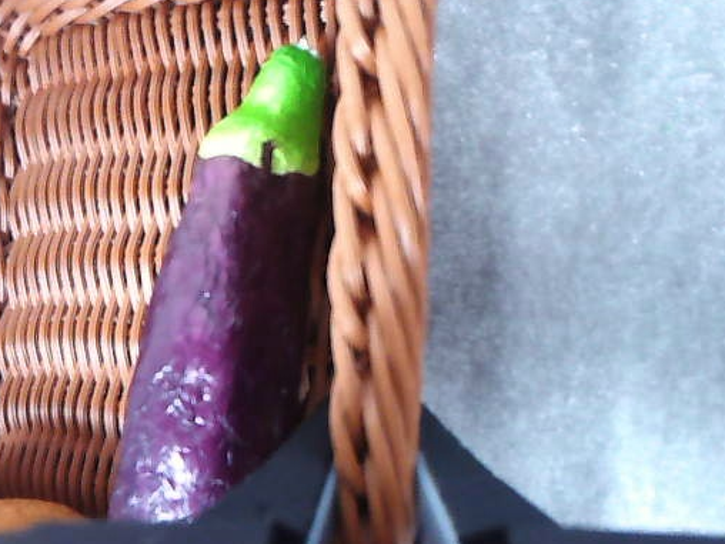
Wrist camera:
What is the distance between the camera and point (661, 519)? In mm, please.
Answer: Roughly 140 millimeters from the viewpoint.
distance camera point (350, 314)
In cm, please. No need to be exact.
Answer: Close to 9 centimeters.
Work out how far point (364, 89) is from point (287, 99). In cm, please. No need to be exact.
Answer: Somewhere around 5 centimeters.
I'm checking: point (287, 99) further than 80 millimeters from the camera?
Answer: Yes.
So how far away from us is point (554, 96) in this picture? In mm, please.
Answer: I'd say 150 millimeters.
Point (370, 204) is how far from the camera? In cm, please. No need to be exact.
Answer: Depth: 9 centimeters.
